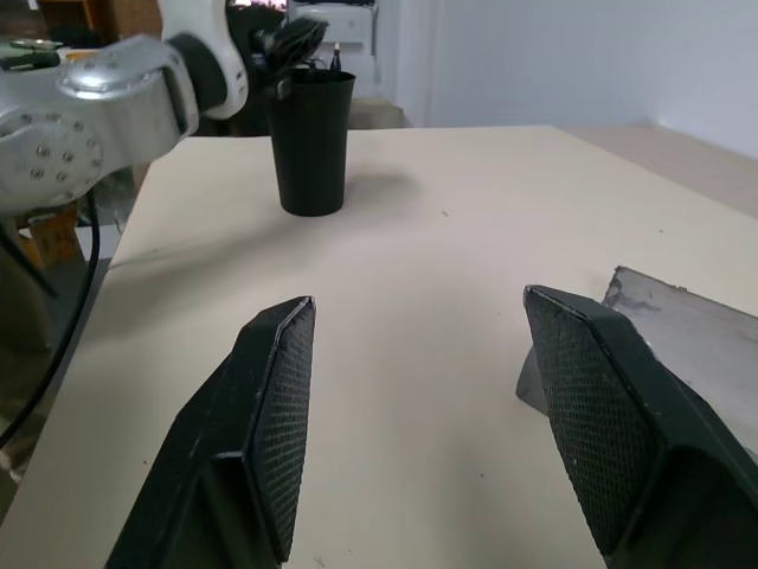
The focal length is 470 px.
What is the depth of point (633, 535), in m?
0.064
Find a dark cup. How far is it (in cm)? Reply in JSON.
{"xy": [309, 196], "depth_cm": 41.3}
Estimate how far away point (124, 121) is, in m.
0.256
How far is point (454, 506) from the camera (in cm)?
18.5
